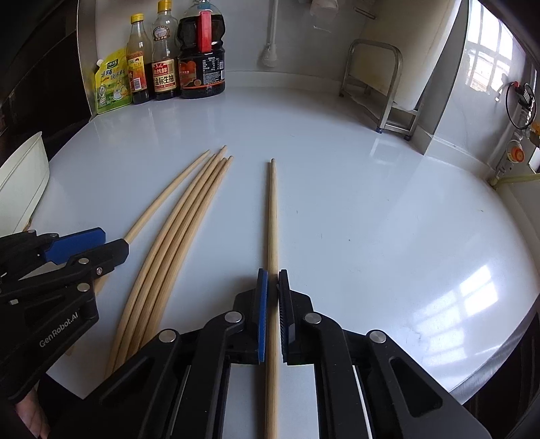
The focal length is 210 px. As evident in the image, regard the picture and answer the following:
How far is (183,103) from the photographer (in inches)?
13.16

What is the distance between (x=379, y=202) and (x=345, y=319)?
125 millimetres

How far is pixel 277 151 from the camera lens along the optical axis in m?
0.223

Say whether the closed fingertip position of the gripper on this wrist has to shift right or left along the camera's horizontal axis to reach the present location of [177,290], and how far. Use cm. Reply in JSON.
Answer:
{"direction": "left", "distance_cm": 6.1}

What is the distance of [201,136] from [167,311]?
0.714ft

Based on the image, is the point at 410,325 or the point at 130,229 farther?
the point at 130,229

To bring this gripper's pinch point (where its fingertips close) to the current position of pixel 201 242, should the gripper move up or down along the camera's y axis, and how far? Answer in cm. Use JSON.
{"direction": "up", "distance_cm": 2.8}

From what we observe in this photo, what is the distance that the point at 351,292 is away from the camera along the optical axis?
128 mm

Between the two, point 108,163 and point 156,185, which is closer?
point 156,185

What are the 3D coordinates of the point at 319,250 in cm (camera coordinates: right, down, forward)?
(3.5, 1.4, 14.8)

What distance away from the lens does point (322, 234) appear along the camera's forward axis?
0.156m

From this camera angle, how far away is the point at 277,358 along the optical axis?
10.0 centimetres

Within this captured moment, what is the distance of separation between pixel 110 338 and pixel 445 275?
0.272 meters

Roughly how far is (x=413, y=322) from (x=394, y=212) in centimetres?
10.9

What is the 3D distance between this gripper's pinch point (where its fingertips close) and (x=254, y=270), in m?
0.016

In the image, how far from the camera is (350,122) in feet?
1.018

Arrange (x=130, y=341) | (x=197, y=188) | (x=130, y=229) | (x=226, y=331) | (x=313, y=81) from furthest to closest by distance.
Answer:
(x=313, y=81), (x=197, y=188), (x=130, y=229), (x=130, y=341), (x=226, y=331)

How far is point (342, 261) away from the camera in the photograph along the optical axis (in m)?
0.143

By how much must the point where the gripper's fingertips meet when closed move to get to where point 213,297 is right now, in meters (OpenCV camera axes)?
(-0.036, 0.005, -0.009)

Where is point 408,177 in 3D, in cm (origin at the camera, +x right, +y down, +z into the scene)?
(18.1, -7.1, 22.4)

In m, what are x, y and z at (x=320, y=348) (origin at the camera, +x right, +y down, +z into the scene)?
(0.017, 0.040, 0.061)

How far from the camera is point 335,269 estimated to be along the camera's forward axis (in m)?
0.139

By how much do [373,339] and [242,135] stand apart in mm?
255

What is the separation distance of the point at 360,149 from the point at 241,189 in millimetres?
178

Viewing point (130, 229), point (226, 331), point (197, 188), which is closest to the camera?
point (226, 331)

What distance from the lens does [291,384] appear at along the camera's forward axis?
9.0 cm

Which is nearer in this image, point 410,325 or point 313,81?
point 410,325
